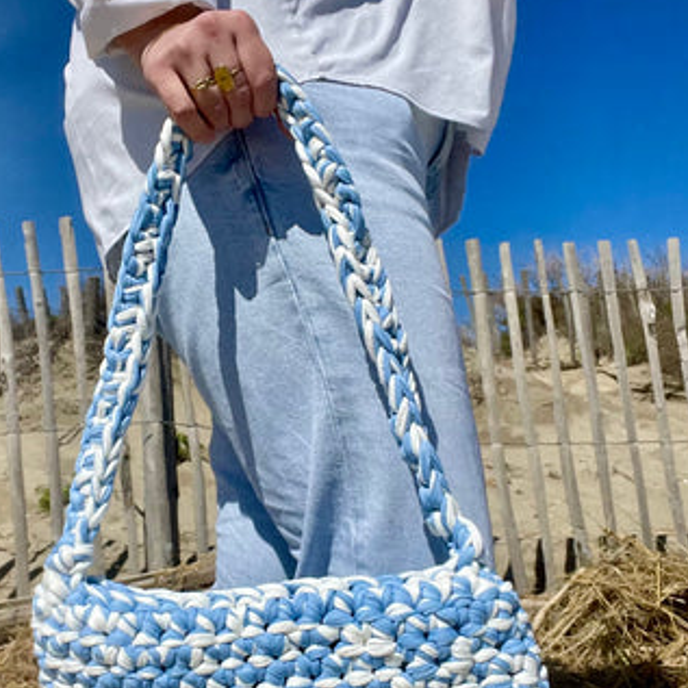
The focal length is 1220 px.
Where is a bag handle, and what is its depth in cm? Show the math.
Position in the image: (142, 335)
Edge pixels: (42, 582), (363, 222)
Size in the image = √((363 − 42)² + (582 − 222)²) = 482 px
Physical size ≈ 30.7 cm
Depth = focal length × physical size / size in the image = 1220 × 30.7 / 482 = 77.7 cm
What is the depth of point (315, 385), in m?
0.81
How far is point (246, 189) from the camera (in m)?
0.82
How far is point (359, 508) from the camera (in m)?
0.81
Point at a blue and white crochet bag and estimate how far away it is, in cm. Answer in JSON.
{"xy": [296, 656], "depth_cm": 72.5}
